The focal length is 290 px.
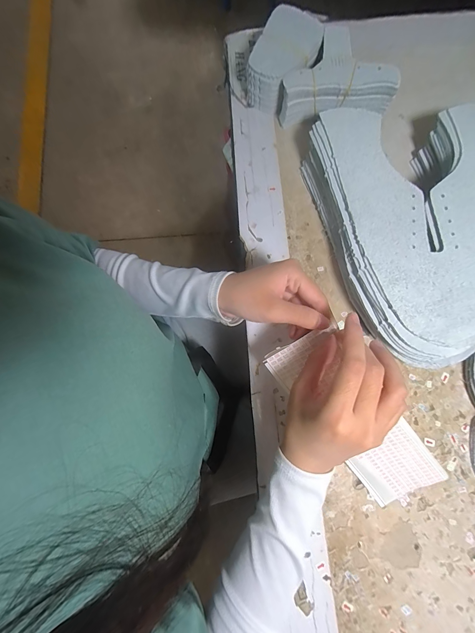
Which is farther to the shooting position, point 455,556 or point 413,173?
point 413,173

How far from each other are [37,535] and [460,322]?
14.25 inches

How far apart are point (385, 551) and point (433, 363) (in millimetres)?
200

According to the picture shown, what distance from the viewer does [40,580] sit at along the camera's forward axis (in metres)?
0.137

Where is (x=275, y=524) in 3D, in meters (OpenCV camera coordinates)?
(0.032, 0.174, 0.244)

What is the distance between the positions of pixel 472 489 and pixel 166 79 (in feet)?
6.032

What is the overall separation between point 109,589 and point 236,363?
39.1 cm

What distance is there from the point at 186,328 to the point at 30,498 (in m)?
0.375

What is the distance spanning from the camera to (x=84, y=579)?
150mm

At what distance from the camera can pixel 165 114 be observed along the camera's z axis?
138.9 centimetres

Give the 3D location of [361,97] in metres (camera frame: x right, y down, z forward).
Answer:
(0.150, -0.265, 0.347)

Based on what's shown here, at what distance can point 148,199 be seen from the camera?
1296mm

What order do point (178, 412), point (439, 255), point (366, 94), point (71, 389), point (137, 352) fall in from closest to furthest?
point (71, 389) < point (137, 352) < point (178, 412) < point (439, 255) < point (366, 94)

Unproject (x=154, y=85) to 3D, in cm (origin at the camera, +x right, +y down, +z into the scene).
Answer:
(-40.1, -111.1, 138.0)

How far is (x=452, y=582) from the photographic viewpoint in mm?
296

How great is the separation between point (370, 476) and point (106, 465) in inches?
10.46

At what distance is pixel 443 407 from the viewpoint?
325 mm

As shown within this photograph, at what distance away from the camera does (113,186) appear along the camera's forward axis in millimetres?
1303

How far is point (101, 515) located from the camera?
0.544ft

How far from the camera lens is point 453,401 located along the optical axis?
326mm

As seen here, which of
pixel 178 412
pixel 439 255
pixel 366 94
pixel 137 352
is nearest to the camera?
pixel 137 352

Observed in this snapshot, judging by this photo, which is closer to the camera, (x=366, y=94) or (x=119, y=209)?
(x=366, y=94)

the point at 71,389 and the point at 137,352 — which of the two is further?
the point at 137,352
